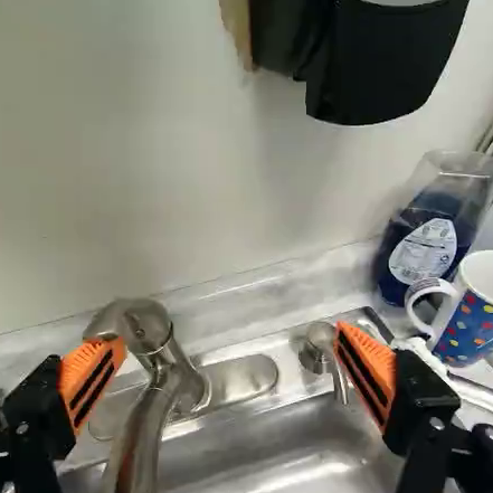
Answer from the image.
Query: Which side of the soap bottle seen at (452, 188) is the inner side, facing the faucet, in the image, right or left?
A. right
B. left
Result: B
Query: Is the faucet lost if only the right half of the frame is kept?
A. no
B. yes
Result: B
Query: After rotating the image 180 degrees, would the soap bottle seen at (452, 188) be shown lower than the faucet?
A. no
B. yes
Result: B
